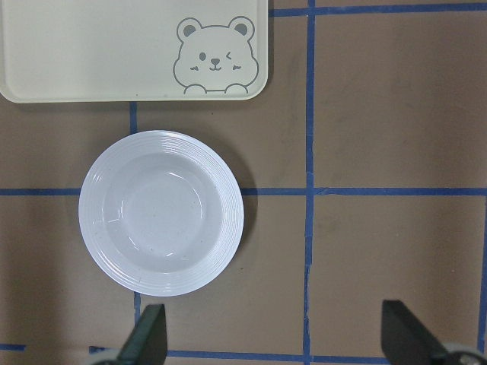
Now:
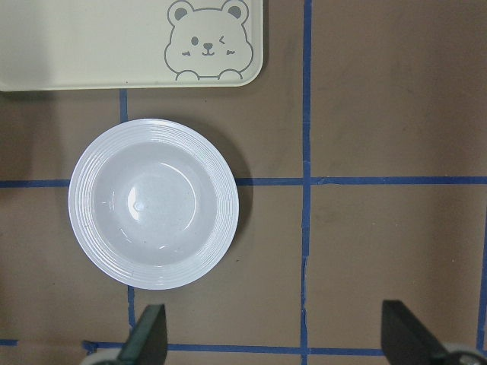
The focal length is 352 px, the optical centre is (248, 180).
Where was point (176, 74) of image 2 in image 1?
[185, 87]
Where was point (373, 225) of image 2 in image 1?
[374, 235]
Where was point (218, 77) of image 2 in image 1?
[224, 91]
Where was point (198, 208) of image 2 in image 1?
[204, 217]
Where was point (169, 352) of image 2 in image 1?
[172, 358]
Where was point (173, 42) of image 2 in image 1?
[181, 57]
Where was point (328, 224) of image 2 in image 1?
[330, 234]
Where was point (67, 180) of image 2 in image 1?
[77, 189]
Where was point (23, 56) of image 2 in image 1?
[38, 70]
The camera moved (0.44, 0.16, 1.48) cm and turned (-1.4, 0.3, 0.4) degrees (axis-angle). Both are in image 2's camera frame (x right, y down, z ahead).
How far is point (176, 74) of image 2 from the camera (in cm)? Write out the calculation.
In image 1: (185, 87)
Lens distortion: small
Without the rotation = (185, 87) rotated by (1.4, -0.3, -0.4) degrees = (182, 78)
Disparity in x = 182 − 176 = 6 px, too small to triangulate
Depth by eye ≈ 46.2 cm
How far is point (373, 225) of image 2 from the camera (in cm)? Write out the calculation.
In image 1: (374, 235)
Lens distortion: small
Without the rotation = (374, 235) rotated by (1.4, -0.3, -0.4) degrees = (372, 225)
Disparity in x = 372 − 373 = -1 px, too small to triangulate
Depth by eye ≈ 46.9 cm
